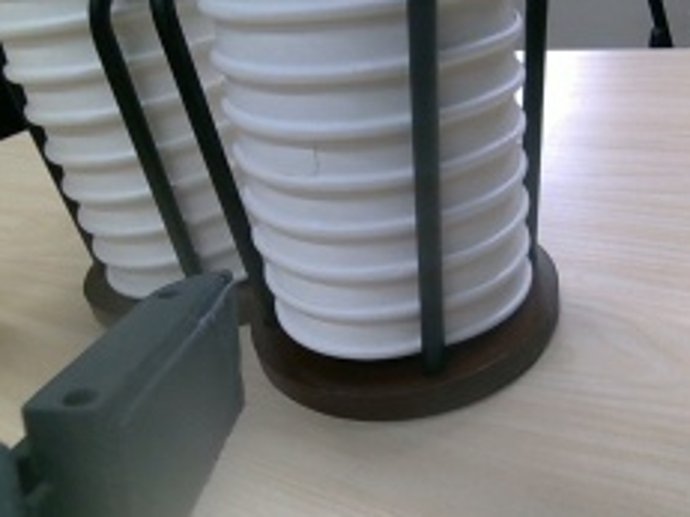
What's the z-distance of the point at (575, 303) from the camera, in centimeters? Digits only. 22.1
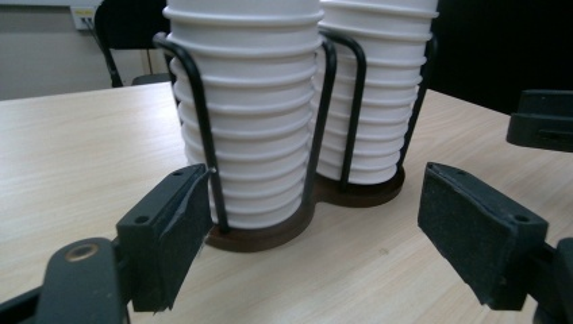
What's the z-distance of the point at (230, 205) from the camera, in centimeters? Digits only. 19.2
